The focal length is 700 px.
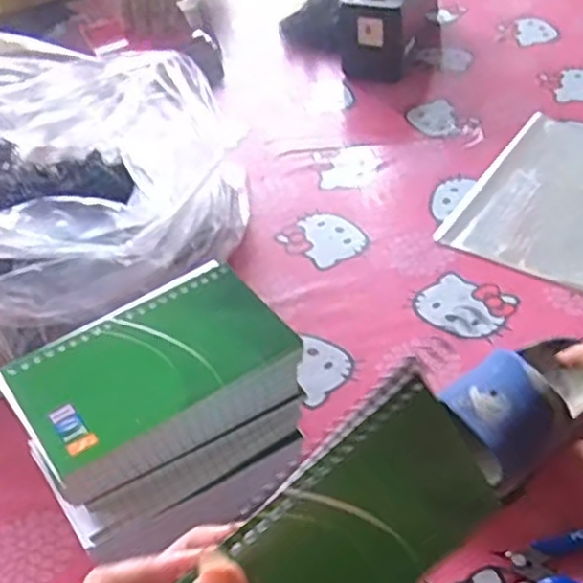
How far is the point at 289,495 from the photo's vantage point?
0.258 meters

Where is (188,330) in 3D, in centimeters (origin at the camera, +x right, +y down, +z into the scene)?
(-5.2, 2.4, 37.3)

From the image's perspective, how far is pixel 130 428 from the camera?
0.330 metres

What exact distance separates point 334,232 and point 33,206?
11.35 inches

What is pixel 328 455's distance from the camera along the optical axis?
0.864 feet

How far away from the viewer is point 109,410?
339 millimetres

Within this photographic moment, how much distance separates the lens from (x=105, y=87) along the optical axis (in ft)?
2.066

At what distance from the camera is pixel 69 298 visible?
542mm

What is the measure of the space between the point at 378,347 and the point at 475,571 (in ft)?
0.693

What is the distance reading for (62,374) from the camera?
359 mm

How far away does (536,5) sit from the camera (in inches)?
41.37

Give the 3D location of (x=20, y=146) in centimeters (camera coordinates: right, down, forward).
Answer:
(-24.6, -12.5, 70.1)

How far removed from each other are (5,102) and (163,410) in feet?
1.433

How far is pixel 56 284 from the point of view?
53.6 cm

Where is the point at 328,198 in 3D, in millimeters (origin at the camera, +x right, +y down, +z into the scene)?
(42, -90, 748)
